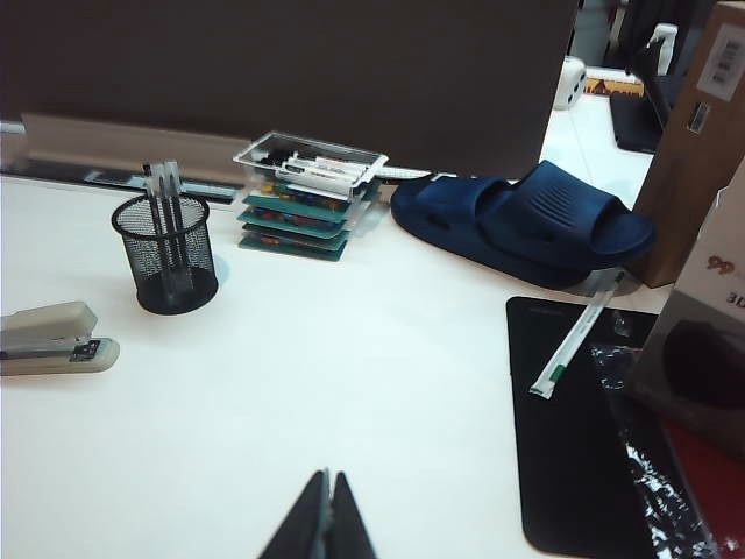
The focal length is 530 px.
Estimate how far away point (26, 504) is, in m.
0.383
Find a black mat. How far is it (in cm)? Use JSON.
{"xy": [582, 432], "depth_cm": 45.1}
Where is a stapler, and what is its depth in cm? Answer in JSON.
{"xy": [52, 338], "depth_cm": 46.5}
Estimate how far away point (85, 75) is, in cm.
80.0
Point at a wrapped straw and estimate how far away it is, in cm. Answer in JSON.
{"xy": [570, 345], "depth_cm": 53.0}
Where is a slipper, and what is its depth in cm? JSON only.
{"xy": [524, 225], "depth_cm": 59.7}
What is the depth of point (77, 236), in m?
0.662
